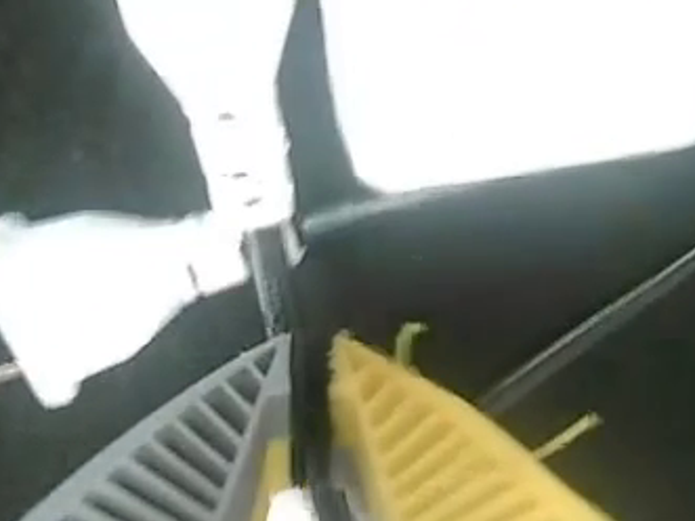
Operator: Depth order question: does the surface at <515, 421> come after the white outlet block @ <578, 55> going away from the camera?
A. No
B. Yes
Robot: B
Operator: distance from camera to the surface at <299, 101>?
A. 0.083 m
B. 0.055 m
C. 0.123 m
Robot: C
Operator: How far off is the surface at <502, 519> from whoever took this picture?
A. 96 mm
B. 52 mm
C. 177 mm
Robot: A
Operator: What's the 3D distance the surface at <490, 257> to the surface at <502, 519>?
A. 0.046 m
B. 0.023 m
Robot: A
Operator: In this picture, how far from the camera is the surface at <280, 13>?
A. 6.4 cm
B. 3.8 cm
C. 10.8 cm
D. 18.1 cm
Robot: C
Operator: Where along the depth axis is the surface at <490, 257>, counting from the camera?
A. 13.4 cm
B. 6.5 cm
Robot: A
